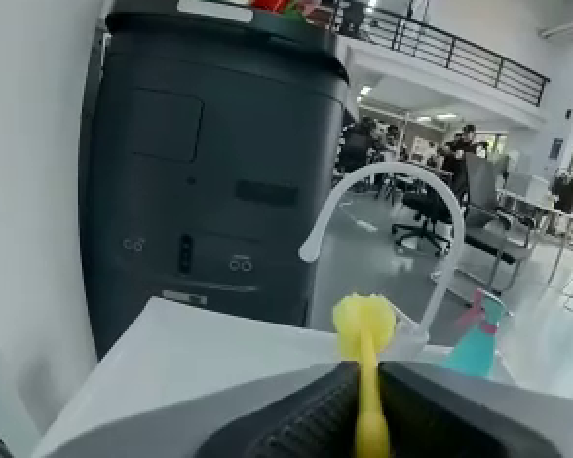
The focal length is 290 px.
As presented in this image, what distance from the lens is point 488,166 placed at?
1.785 metres

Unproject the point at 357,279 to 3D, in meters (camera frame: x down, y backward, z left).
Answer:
(0.336, -1.875, -0.455)

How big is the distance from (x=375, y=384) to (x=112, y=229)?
65.1 cm

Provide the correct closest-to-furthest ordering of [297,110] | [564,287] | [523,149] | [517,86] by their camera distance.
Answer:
[297,110] < [564,287] < [517,86] < [523,149]

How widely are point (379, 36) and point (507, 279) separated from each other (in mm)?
4883

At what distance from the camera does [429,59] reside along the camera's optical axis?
4.580 meters

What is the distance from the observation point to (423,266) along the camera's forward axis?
86.32 inches

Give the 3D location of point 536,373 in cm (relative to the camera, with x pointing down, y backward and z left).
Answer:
(80.6, -111.5, -127.5)

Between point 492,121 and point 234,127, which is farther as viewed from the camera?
point 492,121

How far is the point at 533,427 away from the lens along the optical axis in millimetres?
45

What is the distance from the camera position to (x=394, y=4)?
4.426 metres

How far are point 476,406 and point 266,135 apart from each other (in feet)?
1.790

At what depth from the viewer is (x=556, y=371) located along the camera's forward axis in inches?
43.92

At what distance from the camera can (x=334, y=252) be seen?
7.358 feet

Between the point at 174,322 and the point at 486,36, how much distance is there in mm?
6521

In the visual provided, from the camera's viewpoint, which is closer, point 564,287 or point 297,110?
point 297,110

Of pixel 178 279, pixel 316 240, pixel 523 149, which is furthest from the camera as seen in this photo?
pixel 523 149

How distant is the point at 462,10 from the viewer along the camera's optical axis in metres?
4.033

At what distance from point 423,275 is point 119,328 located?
1.961 m

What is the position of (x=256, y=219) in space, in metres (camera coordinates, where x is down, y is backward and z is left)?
(-0.019, -0.605, 0.061)

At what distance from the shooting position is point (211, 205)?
59.0cm

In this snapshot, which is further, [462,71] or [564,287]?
[462,71]

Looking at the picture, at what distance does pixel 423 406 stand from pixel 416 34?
6.178 meters
